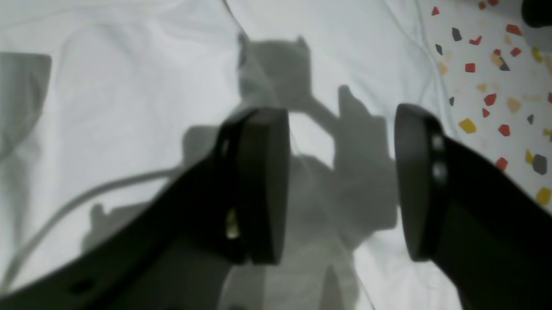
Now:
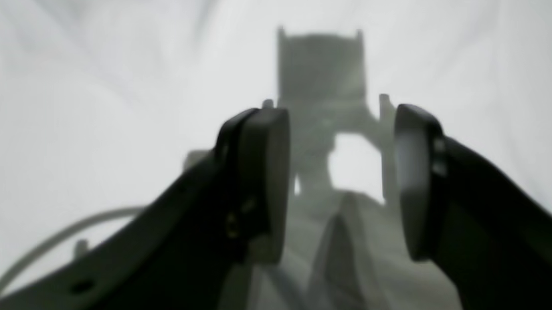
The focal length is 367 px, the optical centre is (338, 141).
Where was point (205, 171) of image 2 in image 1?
on the gripper
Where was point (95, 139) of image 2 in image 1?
out of view
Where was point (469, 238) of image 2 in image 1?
on the gripper
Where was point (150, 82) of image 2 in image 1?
out of view
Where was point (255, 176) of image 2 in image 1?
on the gripper
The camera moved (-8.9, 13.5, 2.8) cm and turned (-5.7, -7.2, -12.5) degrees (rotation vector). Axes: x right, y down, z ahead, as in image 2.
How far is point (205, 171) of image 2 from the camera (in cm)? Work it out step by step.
Same point in image 1: it moves with the camera, so can't triangulate
Estimated depth ≈ 8.5 cm
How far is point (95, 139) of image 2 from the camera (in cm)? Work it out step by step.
Same point in image 1: out of view, so can't triangulate
Estimated depth ≈ 13.5 cm
